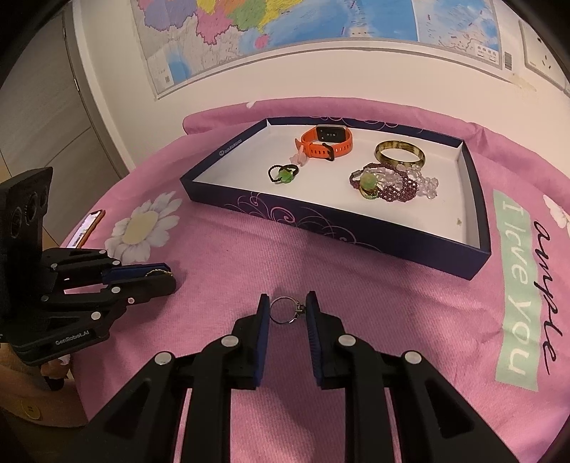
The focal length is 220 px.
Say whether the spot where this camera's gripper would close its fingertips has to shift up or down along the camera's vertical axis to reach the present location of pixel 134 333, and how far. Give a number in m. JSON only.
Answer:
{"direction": "down", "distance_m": 0.035}

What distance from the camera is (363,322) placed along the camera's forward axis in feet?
0.387

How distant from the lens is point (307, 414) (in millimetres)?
90

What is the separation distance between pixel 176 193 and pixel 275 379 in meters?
0.263

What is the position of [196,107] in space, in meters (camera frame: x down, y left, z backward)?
(-0.403, 0.260, -0.497)

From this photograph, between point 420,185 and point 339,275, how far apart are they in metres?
0.122

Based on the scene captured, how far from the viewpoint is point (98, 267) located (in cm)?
13.1

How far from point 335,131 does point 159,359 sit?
0.290 m

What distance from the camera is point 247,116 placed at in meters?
0.410

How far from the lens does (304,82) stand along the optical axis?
31.4 centimetres

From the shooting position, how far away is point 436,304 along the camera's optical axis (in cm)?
11.2

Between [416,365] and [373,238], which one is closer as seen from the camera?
[416,365]

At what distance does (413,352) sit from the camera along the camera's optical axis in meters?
0.066

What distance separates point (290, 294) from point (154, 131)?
0.947 m

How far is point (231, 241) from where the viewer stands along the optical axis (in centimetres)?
18.4

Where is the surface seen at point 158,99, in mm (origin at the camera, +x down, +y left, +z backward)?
(-520, 449, -540)

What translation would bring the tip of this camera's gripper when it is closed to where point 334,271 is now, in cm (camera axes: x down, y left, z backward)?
(-1.9, -3.2, -1.6)

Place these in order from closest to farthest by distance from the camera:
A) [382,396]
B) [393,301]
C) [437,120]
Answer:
[382,396] → [393,301] → [437,120]

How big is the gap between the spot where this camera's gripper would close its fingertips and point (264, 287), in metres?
0.026

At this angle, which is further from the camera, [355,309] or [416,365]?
[355,309]

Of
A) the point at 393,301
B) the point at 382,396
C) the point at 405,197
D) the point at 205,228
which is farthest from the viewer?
the point at 205,228

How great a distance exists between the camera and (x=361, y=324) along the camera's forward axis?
0.118 meters

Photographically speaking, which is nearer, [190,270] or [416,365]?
[416,365]

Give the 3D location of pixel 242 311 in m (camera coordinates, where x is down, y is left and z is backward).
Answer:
(0.043, 0.029, -0.139)

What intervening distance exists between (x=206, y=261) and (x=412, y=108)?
0.348 metres

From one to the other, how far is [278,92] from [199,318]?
0.420 metres

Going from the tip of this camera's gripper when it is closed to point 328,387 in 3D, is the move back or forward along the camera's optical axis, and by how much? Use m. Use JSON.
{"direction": "back", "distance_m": 0.062}
